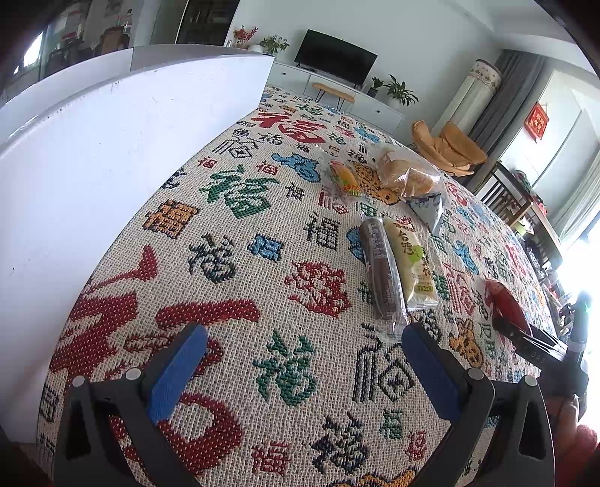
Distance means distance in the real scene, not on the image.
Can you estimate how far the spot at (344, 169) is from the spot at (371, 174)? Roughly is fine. 0.08 meters
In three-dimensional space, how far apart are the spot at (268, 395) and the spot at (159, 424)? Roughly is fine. 0.06 meters
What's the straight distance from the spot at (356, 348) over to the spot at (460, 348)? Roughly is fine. 0.12 meters
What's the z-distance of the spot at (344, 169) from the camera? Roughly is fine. 0.24 meters
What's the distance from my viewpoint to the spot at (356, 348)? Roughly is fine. 0.14 meters
